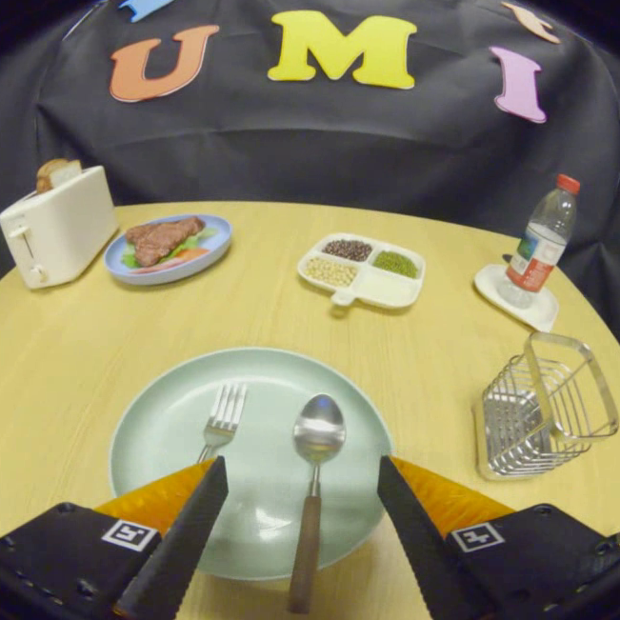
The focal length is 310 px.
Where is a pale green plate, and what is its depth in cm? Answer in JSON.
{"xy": [159, 430], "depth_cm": 20.1}
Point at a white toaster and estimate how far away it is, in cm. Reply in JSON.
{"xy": [70, 211], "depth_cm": 28.5}
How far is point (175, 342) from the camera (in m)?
0.29
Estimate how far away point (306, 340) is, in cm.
30.6
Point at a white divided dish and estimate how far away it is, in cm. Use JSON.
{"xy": [384, 288], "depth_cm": 37.2}
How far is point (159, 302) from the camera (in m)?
0.34
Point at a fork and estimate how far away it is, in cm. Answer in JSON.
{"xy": [231, 395], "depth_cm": 23.7}
